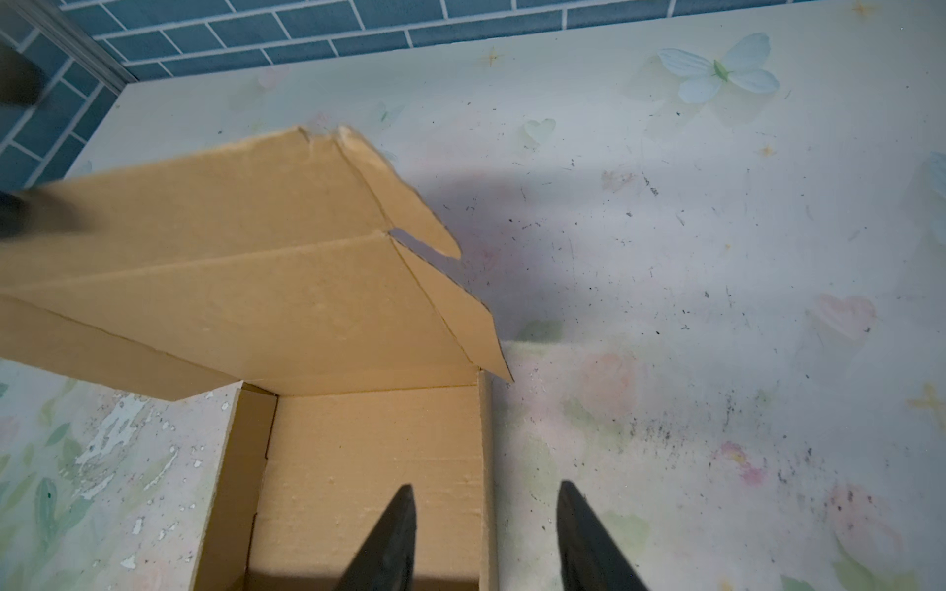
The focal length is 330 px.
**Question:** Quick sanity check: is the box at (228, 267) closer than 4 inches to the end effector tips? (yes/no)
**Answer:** No

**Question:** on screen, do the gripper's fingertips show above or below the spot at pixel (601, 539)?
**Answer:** Above

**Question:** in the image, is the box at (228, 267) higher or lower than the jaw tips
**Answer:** Higher

